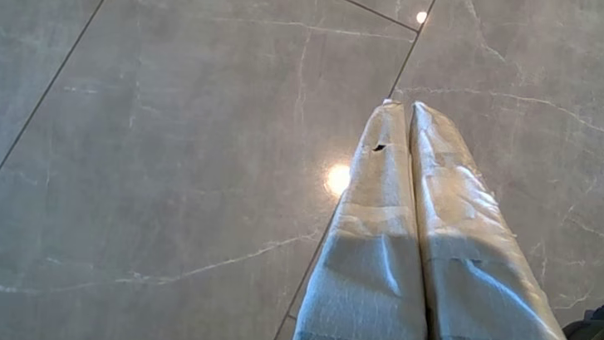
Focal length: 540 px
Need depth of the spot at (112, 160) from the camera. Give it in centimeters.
74.6
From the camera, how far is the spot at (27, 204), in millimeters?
743
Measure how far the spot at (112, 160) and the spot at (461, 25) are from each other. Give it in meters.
0.520
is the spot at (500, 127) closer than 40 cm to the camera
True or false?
false
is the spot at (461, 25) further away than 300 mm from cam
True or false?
true
